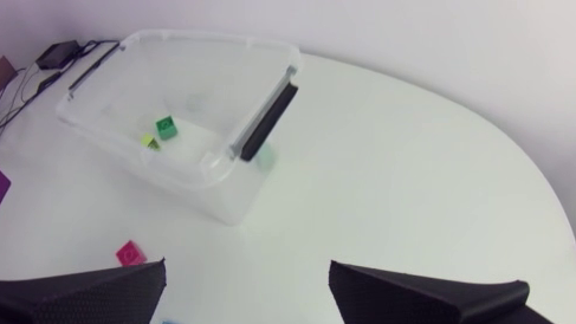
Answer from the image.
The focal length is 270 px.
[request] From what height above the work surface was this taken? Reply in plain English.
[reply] It's 34 cm up.
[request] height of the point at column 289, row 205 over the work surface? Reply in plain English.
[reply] Its height is 0 cm.
